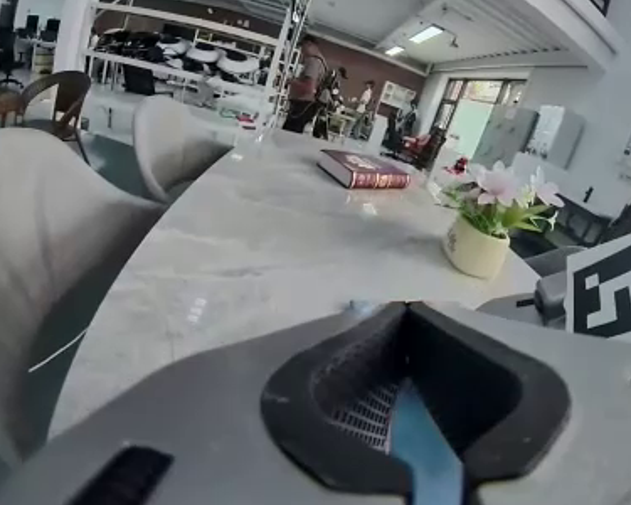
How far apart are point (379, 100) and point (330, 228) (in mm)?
5024

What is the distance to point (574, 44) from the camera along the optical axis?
1076 mm

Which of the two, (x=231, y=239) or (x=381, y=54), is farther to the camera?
(x=381, y=54)

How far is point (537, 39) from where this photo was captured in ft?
5.489

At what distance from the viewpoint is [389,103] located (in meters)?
4.285

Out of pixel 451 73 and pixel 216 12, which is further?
pixel 216 12

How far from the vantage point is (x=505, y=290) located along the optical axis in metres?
0.365

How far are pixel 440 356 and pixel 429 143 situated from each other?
5102mm

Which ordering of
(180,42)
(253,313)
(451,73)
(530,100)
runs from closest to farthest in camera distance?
(253,313) < (180,42) < (530,100) < (451,73)

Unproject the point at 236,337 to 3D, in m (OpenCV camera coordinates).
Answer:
(-0.072, 0.077, 0.243)

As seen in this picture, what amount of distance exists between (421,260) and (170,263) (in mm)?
351

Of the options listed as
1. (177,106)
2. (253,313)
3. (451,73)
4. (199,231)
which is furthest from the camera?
(451,73)

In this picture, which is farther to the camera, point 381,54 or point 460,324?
point 381,54

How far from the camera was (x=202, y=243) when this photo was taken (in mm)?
331

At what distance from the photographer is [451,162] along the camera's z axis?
401.9 cm

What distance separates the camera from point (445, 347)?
83mm

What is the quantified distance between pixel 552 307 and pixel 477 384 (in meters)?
0.106

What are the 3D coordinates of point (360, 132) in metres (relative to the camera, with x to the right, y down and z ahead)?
(0.819, -2.380, 4.652)

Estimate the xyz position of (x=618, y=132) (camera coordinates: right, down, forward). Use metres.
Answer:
(2.981, -1.016, 1.166)

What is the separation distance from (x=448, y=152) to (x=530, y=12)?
9.988 feet

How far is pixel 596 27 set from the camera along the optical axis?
82.0cm

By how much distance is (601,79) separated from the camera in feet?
3.878

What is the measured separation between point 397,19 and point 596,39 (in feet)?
10.652
